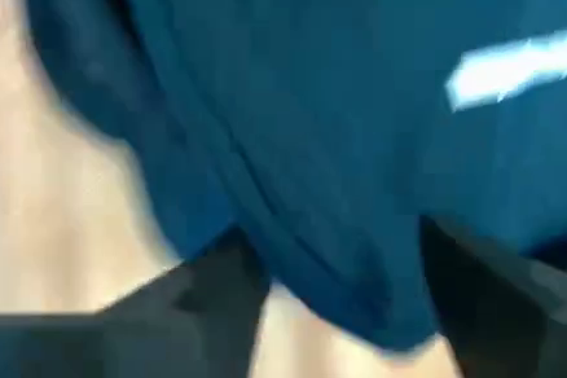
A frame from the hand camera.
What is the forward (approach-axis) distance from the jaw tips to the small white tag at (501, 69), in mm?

~136 mm

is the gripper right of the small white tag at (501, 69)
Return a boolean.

false

